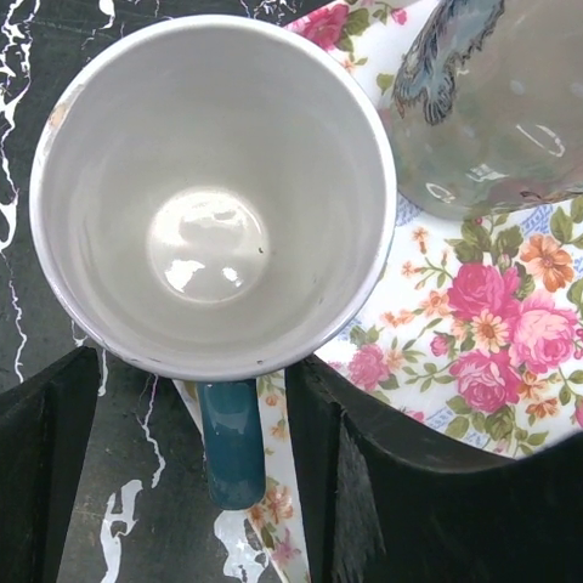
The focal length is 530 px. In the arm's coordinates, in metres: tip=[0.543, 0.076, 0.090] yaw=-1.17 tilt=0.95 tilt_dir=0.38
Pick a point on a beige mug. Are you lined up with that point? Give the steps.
Beige mug: pixel (556, 102)
Spot straight below the gripper: (188, 359)
Error right in the image ~ 0.085 m
Error up in the image ~ 0.059 m
Image right, in the arm's axes = (cos(yaw), sin(yaw)) = (cos(-1.17), sin(-1.17)) = (0.390, -0.921)
Image up, in the arm's axes = (-sin(yaw), cos(yaw)) = (0.921, 0.390)
Move = error right * image right + error up * image up = 0.085 * (0.390, -0.921) + 0.059 * (0.921, 0.390) = (0.087, -0.055) m
New position = tip + move = (0.543, 0.076) + (0.087, -0.055) = (0.630, 0.021) m
Length of the move = sqrt(0.087**2 + (-0.055)**2) = 0.103 m
Lined up (within 0.02 m)? 0.103 >= 0.02, so no
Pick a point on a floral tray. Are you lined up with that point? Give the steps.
Floral tray: pixel (538, 330)
Spot straight below the gripper: (188, 359)
Error right in the image ~ 0.148 m
Error up in the image ~ 0.008 m
Image right, in the arm's axes = (cos(yaw), sin(yaw)) = (cos(-1.17), sin(-1.17)) = (0.390, -0.921)
Image up, in the arm's axes = (-sin(yaw), cos(yaw)) = (0.921, 0.390)
Move = error right * image right + error up * image up = 0.148 * (0.390, -0.921) + 0.008 * (0.921, 0.390) = (0.065, -0.133) m
New position = tip + move = (0.543, 0.076) + (0.065, -0.133) = (0.608, -0.057) m
Length of the move = sqrt(0.065**2 + (-0.133)**2) = 0.148 m
Lined up (within 0.02 m)? 0.148 >= 0.02, so no
